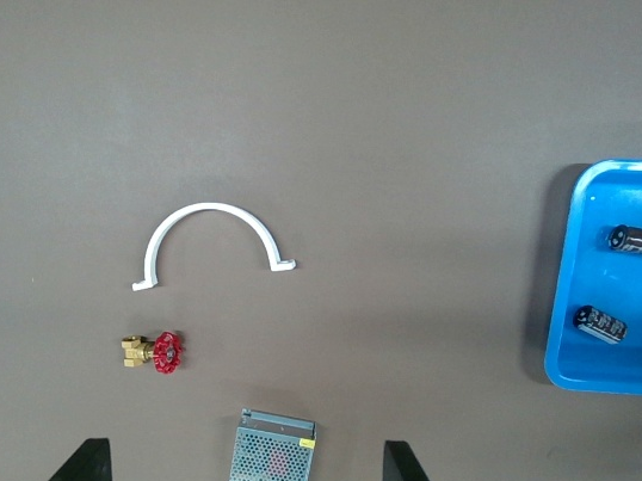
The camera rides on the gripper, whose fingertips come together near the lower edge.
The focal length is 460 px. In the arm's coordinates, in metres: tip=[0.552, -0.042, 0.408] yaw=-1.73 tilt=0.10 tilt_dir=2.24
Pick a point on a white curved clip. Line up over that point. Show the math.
White curved clip: pixel (276, 265)
Going straight down, the gripper lands at: (291, 286)
Offset right in the image: about -0.016 m
Offset up in the image: about 0.029 m
Image right, in the arm's axes = (cos(yaw), sin(yaw)) = (cos(-1.73), sin(-1.73)) = (-0.159, -0.987)
Image up, in the arm's axes = (-sin(yaw), cos(yaw)) = (0.987, -0.159)
Move = offset right * image right + offset up * image up = -0.016 * (-0.159, -0.987) + 0.029 * (0.987, -0.159) = (0.031, 0.011) m
Target = tip + move = (0.552, -0.042) + (0.031, 0.011) = (0.583, -0.031) m
Distance to move = sqrt(0.031^2 + 0.011^2) = 0.033 m
Lined up already (within 0.02 m)? 0.033 >= 0.02, so no
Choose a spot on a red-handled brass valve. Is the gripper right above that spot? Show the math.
Red-handled brass valve: pixel (141, 351)
Going straight down, the gripper lands at: (291, 286)
Offset right in the image: about -0.189 m
Offset up in the image: about -0.077 m
Image right, in the arm's axes = (cos(yaw), sin(yaw)) = (cos(-1.73), sin(-1.73)) = (-0.159, -0.987)
Image up, in the arm's axes = (-sin(yaw), cos(yaw)) = (0.987, -0.159)
Move = offset right * image right + offset up * image up = -0.189 * (-0.159, -0.987) + (-0.077) * (0.987, -0.159) = (-0.046, 0.199) m
Target = tip + move = (0.552, -0.042) + (-0.046, 0.199) = (0.506, 0.157) m
Distance to move = sqrt((-0.046)^2 + 0.199^2) = 0.204 m
Lined up (within 0.02 m)? 0.204 >= 0.02, so no
